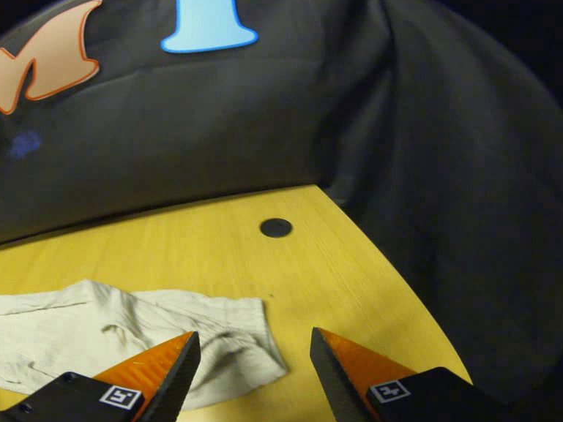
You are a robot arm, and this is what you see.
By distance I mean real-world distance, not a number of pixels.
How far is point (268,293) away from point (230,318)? 5.9 centimetres
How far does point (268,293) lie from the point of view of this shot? 26.1 centimetres
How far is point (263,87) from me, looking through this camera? 31.8 centimetres
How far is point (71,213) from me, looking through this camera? 32.6 centimetres
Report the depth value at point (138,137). 29.3 centimetres
